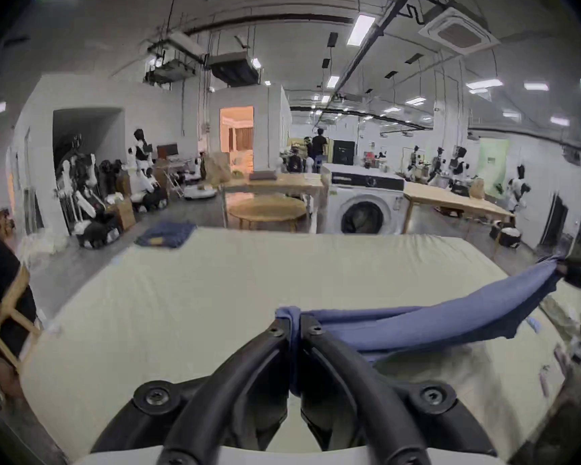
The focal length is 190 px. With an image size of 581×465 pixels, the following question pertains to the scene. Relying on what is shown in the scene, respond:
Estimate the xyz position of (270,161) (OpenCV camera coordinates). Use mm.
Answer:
(-631, -2288, 5915)

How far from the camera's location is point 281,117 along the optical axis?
550.3 centimetres

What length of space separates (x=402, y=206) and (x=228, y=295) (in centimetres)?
138.3

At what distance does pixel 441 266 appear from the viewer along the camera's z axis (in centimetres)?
68.6

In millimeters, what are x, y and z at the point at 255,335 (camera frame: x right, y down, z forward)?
(-85, 249, 416)

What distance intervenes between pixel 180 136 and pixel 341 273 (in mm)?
6246

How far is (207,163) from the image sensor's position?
1301 mm

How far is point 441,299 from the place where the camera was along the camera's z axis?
504 millimetres

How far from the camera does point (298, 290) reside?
22.86 inches

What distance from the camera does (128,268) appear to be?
57.8cm

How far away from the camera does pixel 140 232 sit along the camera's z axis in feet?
6.959

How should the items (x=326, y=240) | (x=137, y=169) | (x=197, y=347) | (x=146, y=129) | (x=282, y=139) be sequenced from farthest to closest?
(x=282, y=139)
(x=146, y=129)
(x=137, y=169)
(x=326, y=240)
(x=197, y=347)

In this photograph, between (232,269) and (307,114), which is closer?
(232,269)

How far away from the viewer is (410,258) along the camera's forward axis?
75.3cm

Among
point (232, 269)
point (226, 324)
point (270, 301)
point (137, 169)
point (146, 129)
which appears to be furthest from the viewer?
point (146, 129)

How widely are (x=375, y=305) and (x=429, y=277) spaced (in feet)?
1.057

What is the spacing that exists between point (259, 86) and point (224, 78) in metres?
1.201

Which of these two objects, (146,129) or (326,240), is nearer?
(326,240)

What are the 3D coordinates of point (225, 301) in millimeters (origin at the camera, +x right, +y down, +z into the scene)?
(-188, 199, 513)

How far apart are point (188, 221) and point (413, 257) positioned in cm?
269.1

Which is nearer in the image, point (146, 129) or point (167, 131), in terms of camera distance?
point (146, 129)

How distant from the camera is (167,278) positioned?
566 mm

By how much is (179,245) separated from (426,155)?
7.392 m
